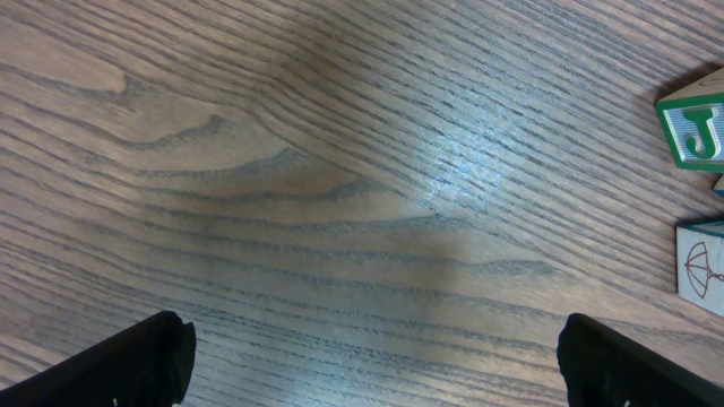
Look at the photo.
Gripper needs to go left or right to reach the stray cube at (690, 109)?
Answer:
right
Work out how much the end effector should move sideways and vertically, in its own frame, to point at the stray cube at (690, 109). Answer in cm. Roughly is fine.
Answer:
right by 11 cm, up by 5 cm
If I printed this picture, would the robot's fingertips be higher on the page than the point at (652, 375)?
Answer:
yes
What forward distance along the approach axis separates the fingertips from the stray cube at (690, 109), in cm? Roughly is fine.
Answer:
approximately 6 cm
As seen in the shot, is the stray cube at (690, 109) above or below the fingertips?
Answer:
above
